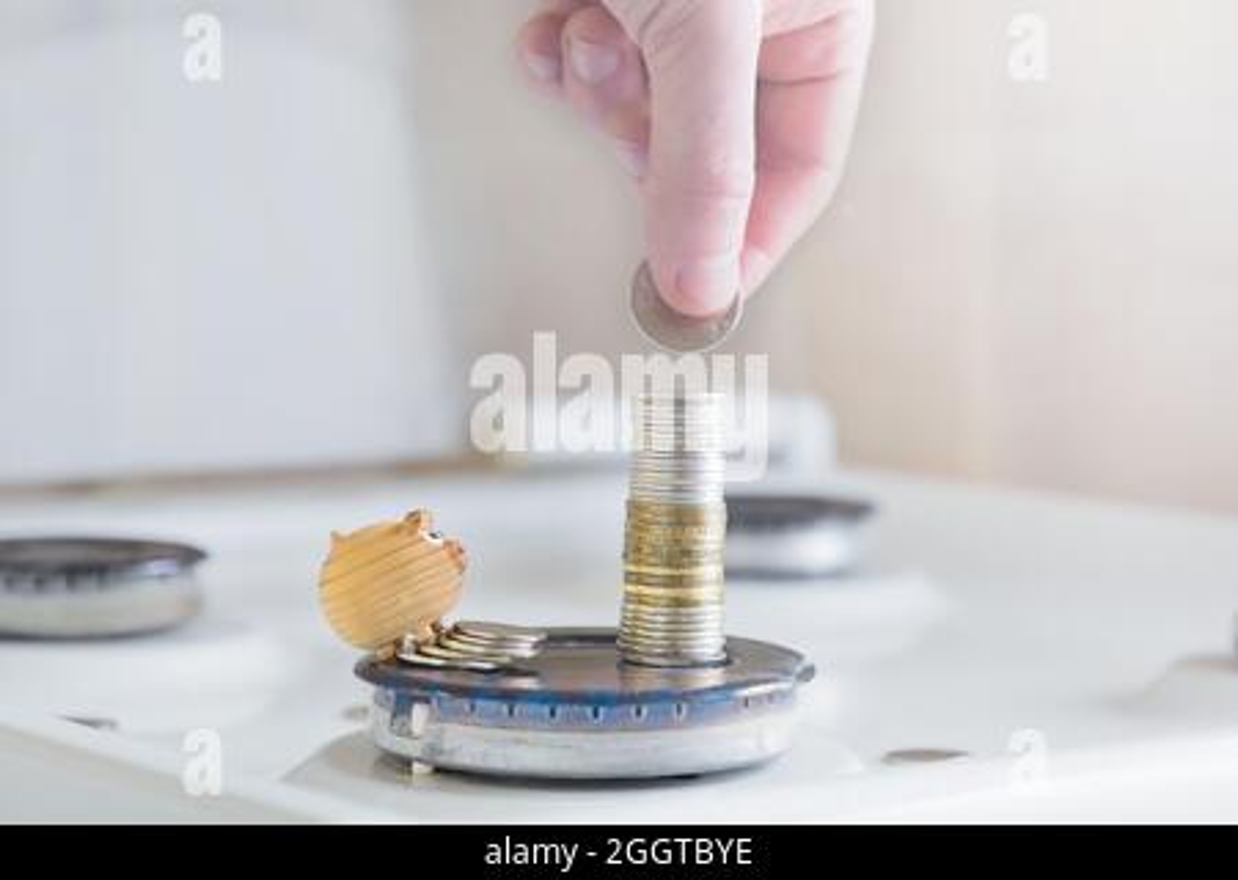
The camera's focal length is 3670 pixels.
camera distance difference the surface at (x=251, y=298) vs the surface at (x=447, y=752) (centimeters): 49.1
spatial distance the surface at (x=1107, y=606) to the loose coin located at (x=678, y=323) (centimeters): 22.5
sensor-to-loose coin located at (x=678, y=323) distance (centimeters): 81.5
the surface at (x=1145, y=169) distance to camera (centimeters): 117.0
